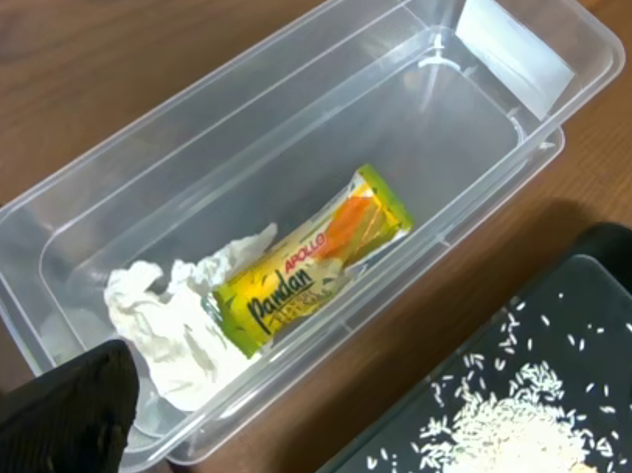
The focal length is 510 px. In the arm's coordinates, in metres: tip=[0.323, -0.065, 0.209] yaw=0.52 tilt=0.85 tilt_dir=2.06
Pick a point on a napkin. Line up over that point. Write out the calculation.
Napkin: pixel (170, 318)
Where the gripper would land: (364, 414)
Error right in the image ≈ -0.108 m
Error up in the image ≈ 0.047 m
Image right, in the arm's axes = (cos(yaw), sin(yaw)) = (cos(0.52), sin(0.52)) = (0.868, 0.497)
Image up, in the arm's axes = (-sin(yaw), cos(yaw)) = (-0.497, 0.868)
Move = error right * image right + error up * image up = -0.108 * (0.868, 0.497) + 0.047 * (-0.497, 0.868) = (-0.117, -0.013) m
Goal = tip + move = (0.323, -0.065) + (-0.117, -0.013) = (0.206, -0.078) m
Distance to move = sqrt((-0.117)^2 + (-0.013)^2) = 0.118 m
Lined up before moving (within 0.02 m)? 0.118 >= 0.02, so no
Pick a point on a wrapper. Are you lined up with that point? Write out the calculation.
Wrapper: pixel (309, 279)
Where the gripper would land: (364, 414)
Error right in the image ≈ -0.034 m
Error up in the image ≈ 0.072 m
Image right, in the arm's axes = (cos(yaw), sin(yaw)) = (cos(0.52), sin(0.52)) = (0.868, 0.497)
Image up, in the arm's axes = (-sin(yaw), cos(yaw)) = (-0.497, 0.868)
Move = error right * image right + error up * image up = -0.034 * (0.868, 0.497) + 0.072 * (-0.497, 0.868) = (-0.065, 0.046) m
Goal = tip + move = (0.323, -0.065) + (-0.065, 0.046) = (0.258, -0.019) m
Distance to move = sqrt((-0.065)^2 + 0.046^2) = 0.080 m
Lined up (within 0.02 m)? 0.080 >= 0.02, so no
